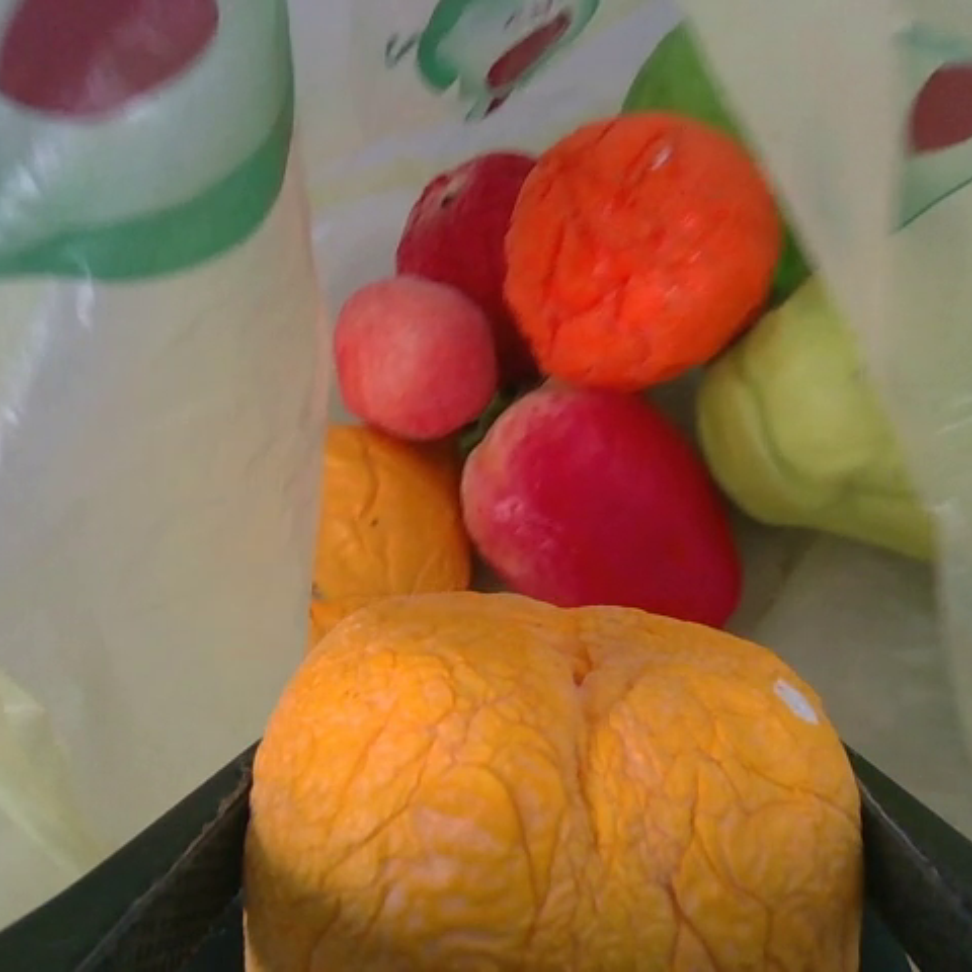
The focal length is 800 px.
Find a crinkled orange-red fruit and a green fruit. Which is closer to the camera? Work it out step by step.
Crinkled orange-red fruit: at (507, 780), depth ~ 6.5 cm
Green fruit: at (673, 82), depth ~ 19.7 cm
Compare the depths: 6.5 < 19.7
Answer: crinkled orange-red fruit
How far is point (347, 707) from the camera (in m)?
0.072
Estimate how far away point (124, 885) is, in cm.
6.0
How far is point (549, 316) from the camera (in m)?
0.174
